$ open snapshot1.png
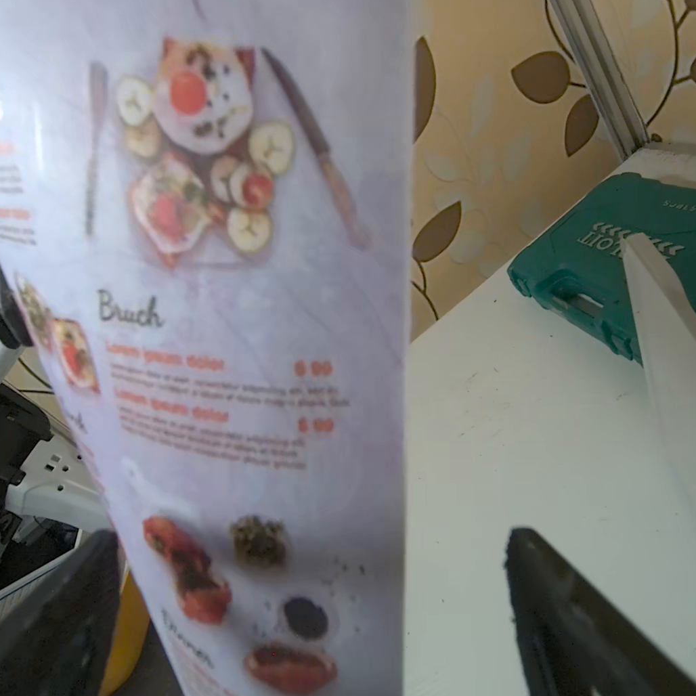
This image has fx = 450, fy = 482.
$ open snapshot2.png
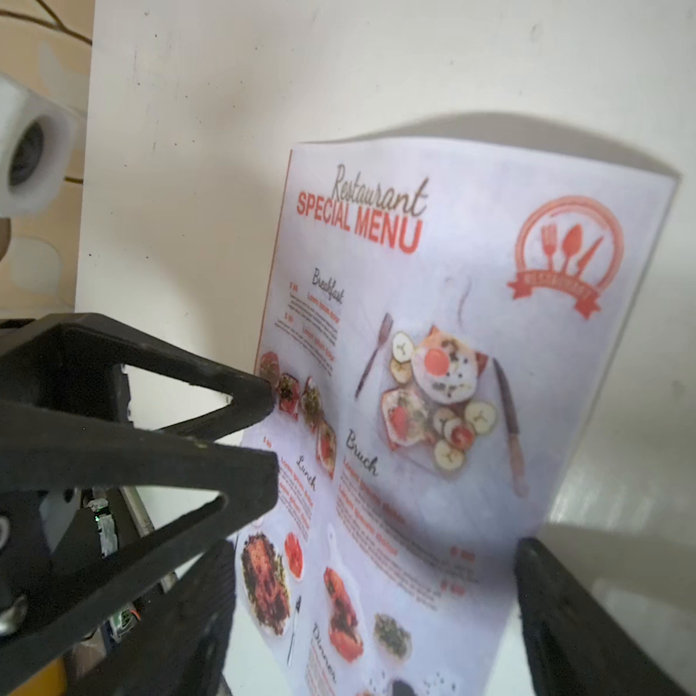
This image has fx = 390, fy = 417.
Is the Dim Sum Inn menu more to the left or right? right
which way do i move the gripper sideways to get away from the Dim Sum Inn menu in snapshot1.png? right
